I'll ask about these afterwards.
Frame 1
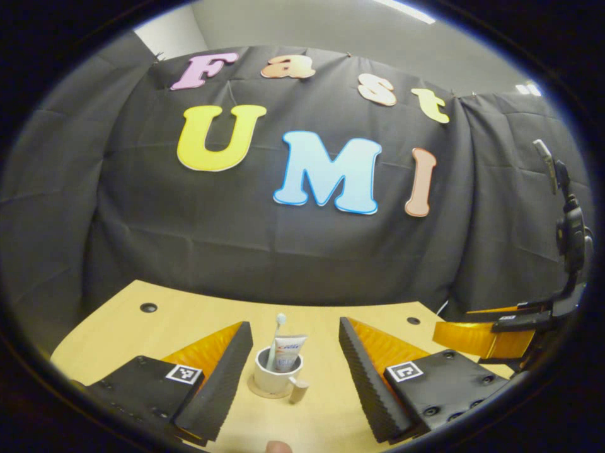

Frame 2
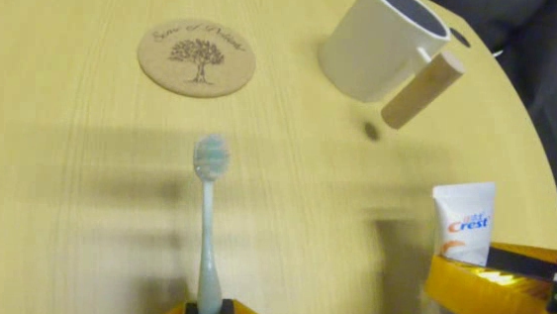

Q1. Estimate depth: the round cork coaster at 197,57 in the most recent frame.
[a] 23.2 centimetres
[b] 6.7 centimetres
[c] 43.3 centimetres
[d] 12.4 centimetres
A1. a

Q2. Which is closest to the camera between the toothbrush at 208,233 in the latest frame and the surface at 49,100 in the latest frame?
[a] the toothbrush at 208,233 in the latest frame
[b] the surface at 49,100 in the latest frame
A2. a

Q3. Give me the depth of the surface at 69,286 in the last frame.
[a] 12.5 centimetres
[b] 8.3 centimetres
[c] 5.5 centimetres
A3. a

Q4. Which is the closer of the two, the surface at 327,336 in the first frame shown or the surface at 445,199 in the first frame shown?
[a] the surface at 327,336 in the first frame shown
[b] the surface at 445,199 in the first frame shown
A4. a

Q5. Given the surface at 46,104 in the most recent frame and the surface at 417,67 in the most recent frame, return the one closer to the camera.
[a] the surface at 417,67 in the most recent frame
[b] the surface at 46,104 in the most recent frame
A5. b

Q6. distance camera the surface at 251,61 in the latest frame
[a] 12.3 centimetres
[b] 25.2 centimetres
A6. b

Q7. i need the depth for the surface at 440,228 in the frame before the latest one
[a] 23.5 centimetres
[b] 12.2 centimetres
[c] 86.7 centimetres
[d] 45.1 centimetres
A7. c

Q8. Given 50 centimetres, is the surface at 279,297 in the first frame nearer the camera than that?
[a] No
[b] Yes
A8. a

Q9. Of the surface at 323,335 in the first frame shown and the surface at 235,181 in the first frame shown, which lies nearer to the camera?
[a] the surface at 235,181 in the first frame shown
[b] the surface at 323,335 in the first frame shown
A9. b

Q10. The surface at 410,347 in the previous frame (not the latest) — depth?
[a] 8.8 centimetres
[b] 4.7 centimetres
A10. a

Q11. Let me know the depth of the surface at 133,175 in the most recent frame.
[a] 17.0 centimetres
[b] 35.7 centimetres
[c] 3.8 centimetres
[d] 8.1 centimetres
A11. a

